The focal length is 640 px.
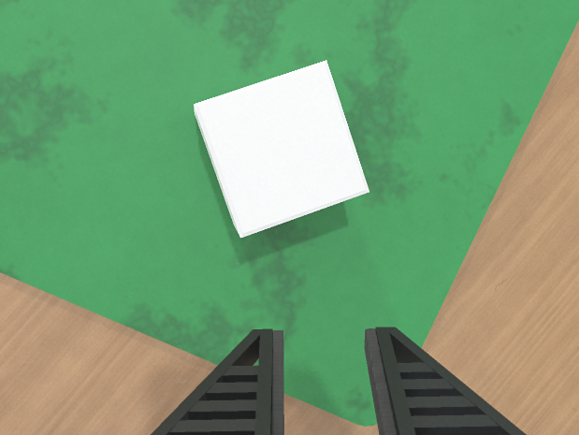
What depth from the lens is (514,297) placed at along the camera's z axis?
12.08 inches

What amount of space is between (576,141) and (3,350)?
27.6 centimetres

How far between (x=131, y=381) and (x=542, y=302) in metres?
0.195

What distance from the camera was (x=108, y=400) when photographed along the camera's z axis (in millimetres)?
284

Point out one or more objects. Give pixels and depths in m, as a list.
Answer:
- cube (281, 149): 0.232 m

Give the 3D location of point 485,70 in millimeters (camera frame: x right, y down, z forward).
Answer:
(90, -67, 292)

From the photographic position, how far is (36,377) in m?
0.279

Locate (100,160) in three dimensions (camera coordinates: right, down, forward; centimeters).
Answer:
(-8.0, -2.4, 27.3)

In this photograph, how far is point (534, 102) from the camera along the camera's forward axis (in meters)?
0.297

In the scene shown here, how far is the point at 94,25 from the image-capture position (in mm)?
268

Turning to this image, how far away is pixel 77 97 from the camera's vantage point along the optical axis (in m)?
0.269

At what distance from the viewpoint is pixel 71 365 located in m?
0.281

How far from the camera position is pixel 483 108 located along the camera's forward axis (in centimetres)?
29.4

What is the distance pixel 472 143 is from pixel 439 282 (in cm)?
6.6
